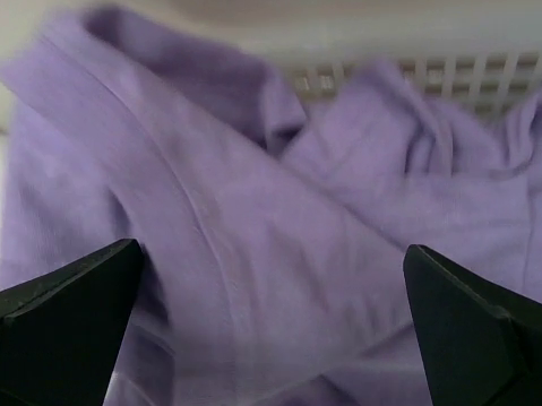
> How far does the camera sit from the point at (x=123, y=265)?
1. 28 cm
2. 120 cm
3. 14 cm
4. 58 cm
3
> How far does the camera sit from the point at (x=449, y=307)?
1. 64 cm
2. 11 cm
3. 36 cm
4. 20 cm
2
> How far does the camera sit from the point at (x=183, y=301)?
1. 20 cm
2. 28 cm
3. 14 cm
3
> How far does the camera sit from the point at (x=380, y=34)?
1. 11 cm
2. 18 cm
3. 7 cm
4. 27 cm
2
